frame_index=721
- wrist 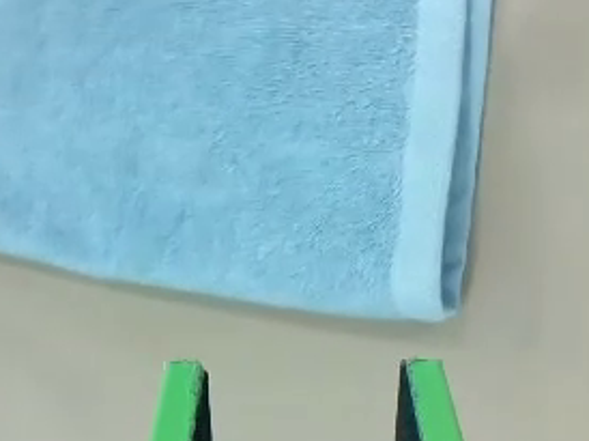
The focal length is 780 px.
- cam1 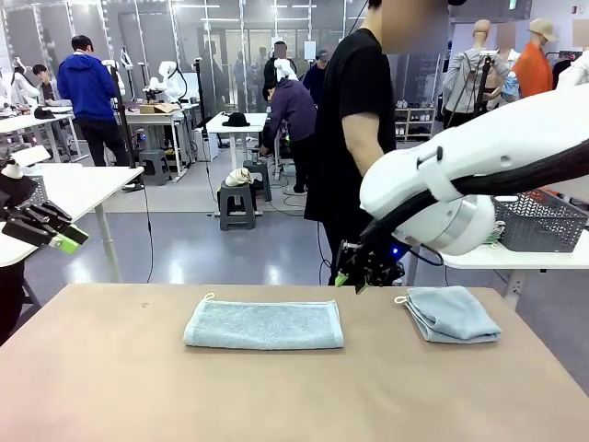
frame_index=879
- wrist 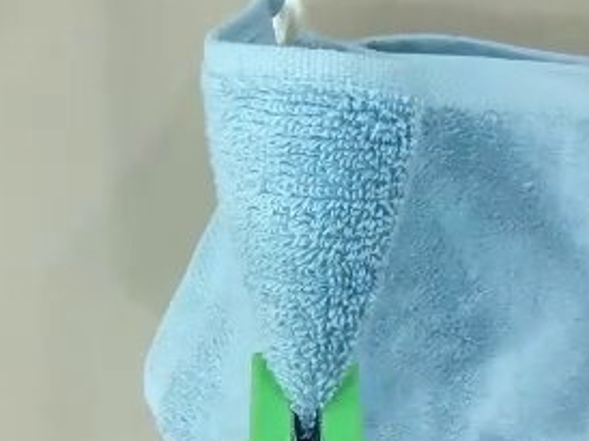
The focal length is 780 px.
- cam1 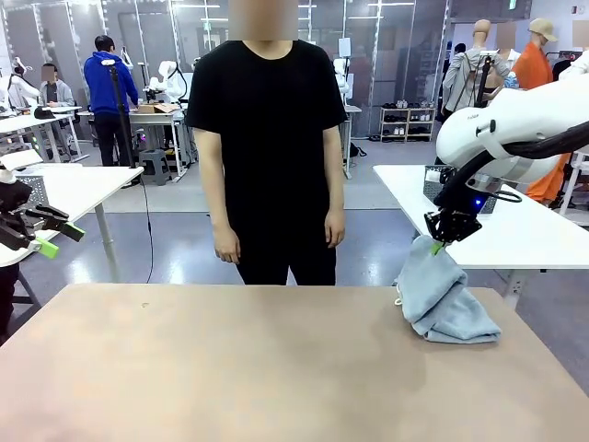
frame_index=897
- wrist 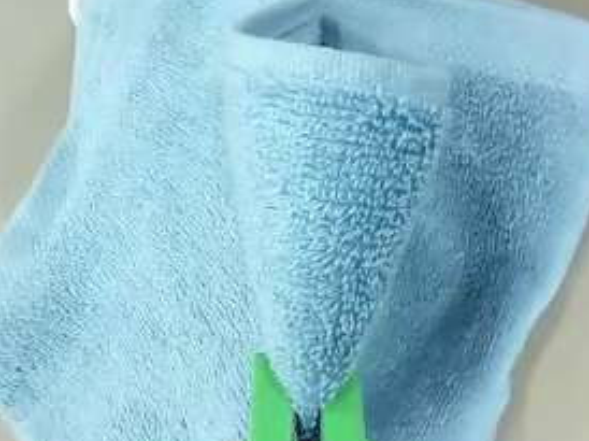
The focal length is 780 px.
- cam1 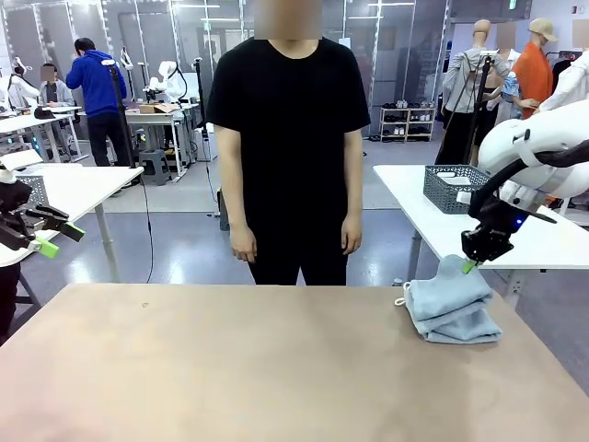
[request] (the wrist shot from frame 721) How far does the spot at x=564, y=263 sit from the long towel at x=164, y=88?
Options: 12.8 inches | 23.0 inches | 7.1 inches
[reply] 7.1 inches
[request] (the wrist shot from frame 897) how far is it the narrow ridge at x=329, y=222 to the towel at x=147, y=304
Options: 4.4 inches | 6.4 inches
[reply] 4.4 inches
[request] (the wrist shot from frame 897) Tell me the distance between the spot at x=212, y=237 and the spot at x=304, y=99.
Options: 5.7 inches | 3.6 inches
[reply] 3.6 inches
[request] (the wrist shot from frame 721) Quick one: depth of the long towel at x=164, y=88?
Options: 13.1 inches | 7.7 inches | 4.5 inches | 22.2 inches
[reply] 13.1 inches
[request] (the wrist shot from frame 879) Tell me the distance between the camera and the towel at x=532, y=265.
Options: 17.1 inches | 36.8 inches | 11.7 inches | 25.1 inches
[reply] 11.7 inches
